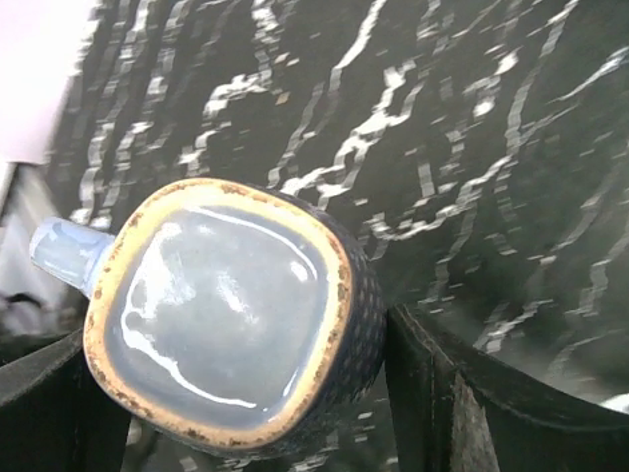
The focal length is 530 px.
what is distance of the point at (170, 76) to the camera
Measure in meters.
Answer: About 0.437 m.
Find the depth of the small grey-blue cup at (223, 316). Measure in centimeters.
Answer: About 9.3 cm.
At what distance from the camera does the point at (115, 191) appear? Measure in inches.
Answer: About 18.9 in.
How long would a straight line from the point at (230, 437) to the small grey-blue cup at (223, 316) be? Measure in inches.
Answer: About 0.8 in.
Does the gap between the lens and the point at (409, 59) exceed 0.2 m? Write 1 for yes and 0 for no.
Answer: 1
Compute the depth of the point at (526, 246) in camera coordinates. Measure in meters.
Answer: About 0.242 m.
